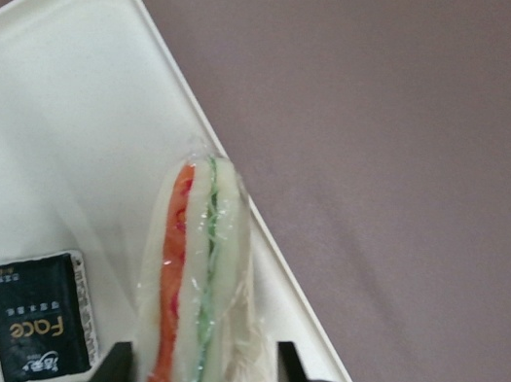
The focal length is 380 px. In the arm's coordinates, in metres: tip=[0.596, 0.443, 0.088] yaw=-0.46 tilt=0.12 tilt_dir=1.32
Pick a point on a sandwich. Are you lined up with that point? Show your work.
Sandwich: at (199, 295)
Where the gripper would land: (208, 349)
Offset right in the picture ≈ -0.005 m
Offset up in the picture ≈ 0.022 m
Picture right, in the arm's axes = (cos(yaw), sin(yaw)) = (cos(-0.46), sin(-0.46)) = (0.896, -0.444)
Picture up, in the arm's axes = (-sin(yaw), cos(yaw)) = (0.444, 0.896)
Move = offset right × picture right + offset up × picture up = -0.005 × (0.896, -0.444) + 0.022 × (0.444, 0.896) = (0.005, 0.022) m
Goal = tip + move = (0.596, 0.443) + (0.005, 0.022) = (0.601, 0.465) m
Distance to move = √(0.005² + 0.022²) = 0.023 m
Lined up (within 0.02 m)? 0.023 ≥ 0.02, so no
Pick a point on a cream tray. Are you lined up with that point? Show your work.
Cream tray: at (43, 157)
Where the gripper would land: (208, 349)
Offset right in the picture ≈ -0.115 m
Offset up in the picture ≈ 0.100 m
Picture right, in the arm's axes = (cos(yaw), sin(yaw)) = (cos(-0.46), sin(-0.46)) = (0.896, -0.444)
Picture up, in the arm's axes = (-sin(yaw), cos(yaw)) = (0.444, 0.896)
Move = offset right × picture right + offset up × picture up = -0.115 × (0.896, -0.444) + 0.100 × (0.444, 0.896) = (-0.059, 0.141) m
Goal = tip + move = (0.596, 0.443) + (-0.059, 0.141) = (0.537, 0.584) m
Distance to move = √((-0.059)² + 0.141²) = 0.153 m
Lined up (within 0.02 m)? 0.153 ≥ 0.02, so no
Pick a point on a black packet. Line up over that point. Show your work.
Black packet: at (37, 318)
Where the gripper would land: (208, 349)
Offset right in the picture ≈ -0.107 m
Offset up in the picture ≈ 0.000 m
Picture right, in the arm's axes = (cos(yaw), sin(yaw)) = (cos(-0.46), sin(-0.46)) = (0.896, -0.444)
Picture up, in the arm's axes = (-sin(yaw), cos(yaw)) = (0.444, 0.896)
Move = offset right × picture right + offset up × picture up = -0.107 × (0.896, -0.444) + 0.000 × (0.444, 0.896) = (-0.096, 0.048) m
Goal = tip + move = (0.596, 0.443) + (-0.096, 0.048) = (0.500, 0.491) m
Distance to move = √((-0.096)² + 0.048²) = 0.107 m
Lined up to begin with (within 0.02 m)? 0.107 ≥ 0.02, so no
